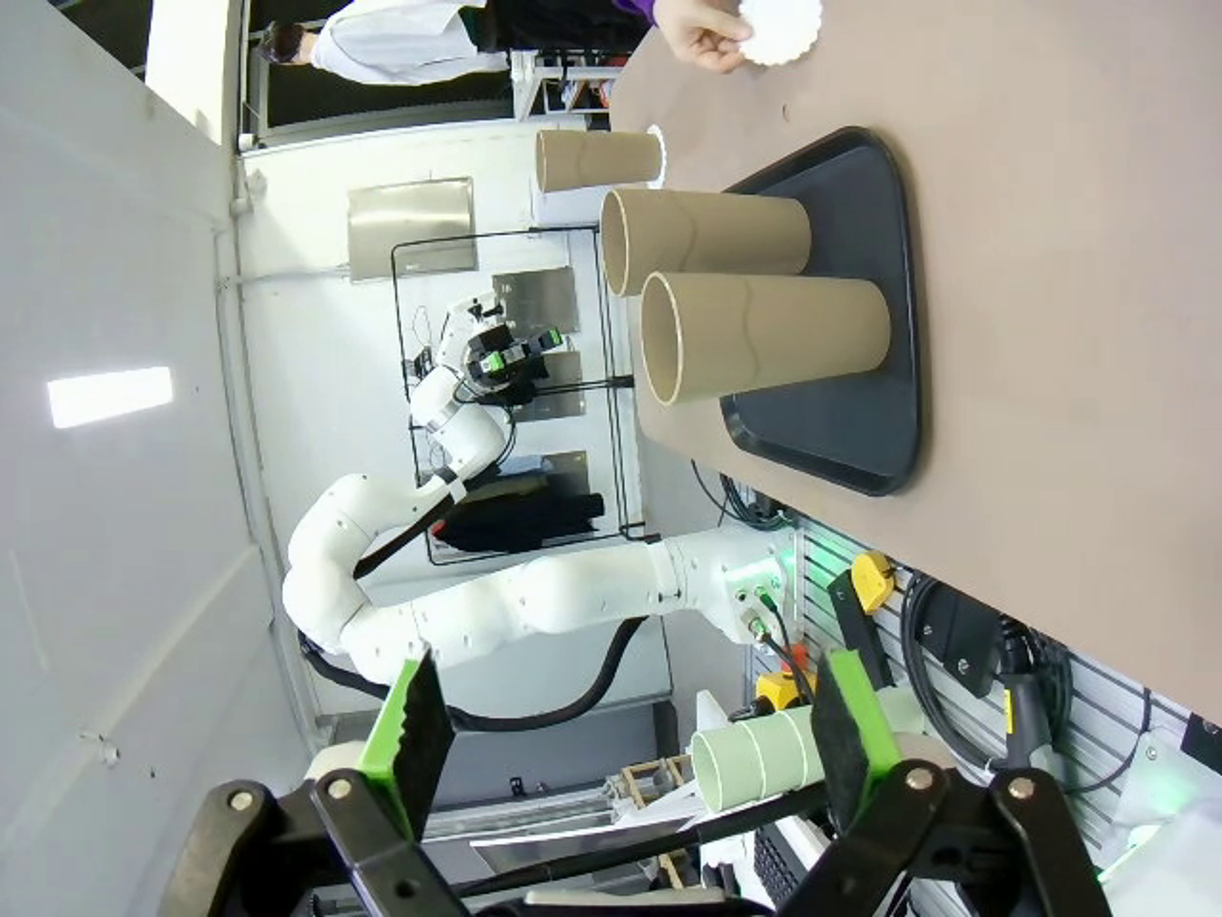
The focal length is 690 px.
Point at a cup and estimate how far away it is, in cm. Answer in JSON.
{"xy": [655, 230], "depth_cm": 47.8}
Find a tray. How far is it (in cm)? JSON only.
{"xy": [846, 430], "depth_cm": 52.4}
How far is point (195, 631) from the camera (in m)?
2.831
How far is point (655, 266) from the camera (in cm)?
49.1
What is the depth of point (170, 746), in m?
2.318
